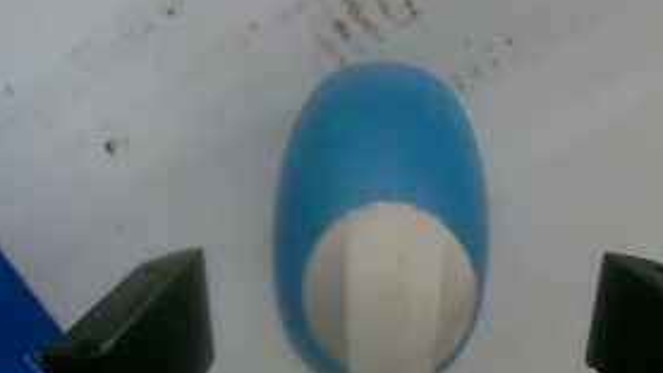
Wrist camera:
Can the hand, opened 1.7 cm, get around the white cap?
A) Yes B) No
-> B
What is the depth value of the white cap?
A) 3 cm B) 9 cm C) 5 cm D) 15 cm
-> B
